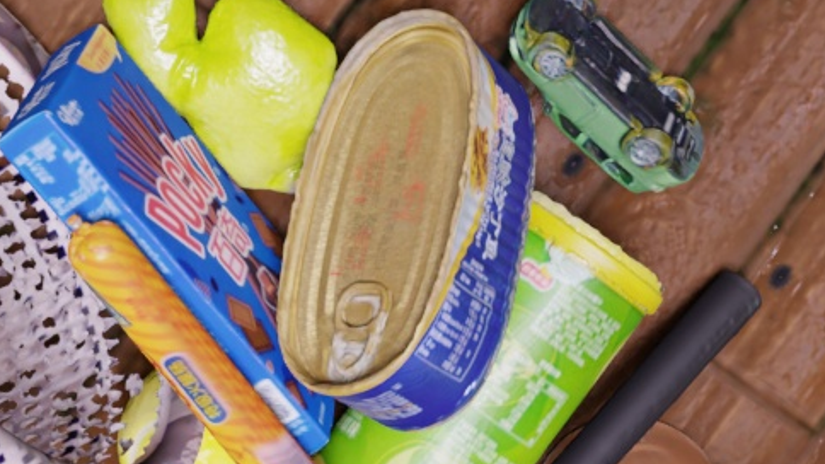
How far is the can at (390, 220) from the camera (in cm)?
56.5
